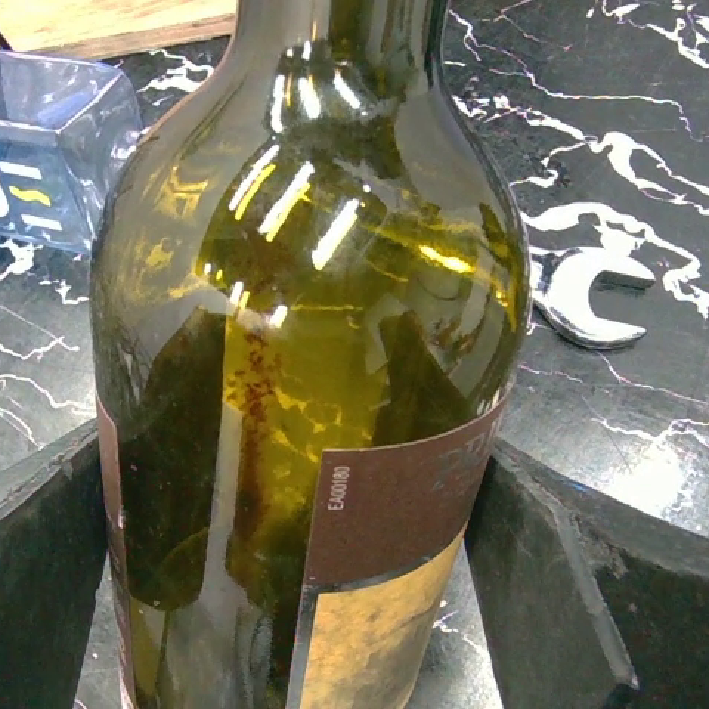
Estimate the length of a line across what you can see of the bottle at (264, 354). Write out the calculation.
Actual size ~ 6.4 cm
Opposite edges: (95, 354), (514, 354)
Apparent size = 514 - 95 = 419 px
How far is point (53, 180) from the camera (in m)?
0.243
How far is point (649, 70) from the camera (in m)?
0.305
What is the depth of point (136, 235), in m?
0.089
